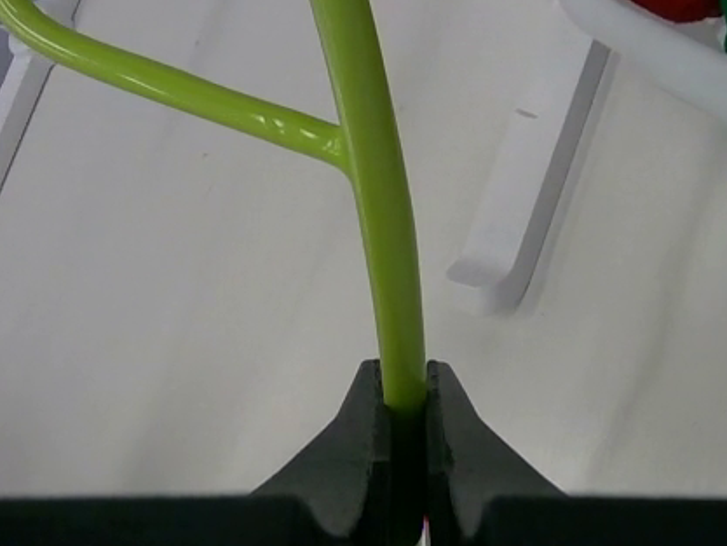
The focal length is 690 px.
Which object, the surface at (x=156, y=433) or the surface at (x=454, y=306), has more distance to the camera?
surface at (x=156, y=433)
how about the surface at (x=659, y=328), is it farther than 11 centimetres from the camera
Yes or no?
Yes
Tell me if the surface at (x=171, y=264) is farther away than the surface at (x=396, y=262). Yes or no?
Yes
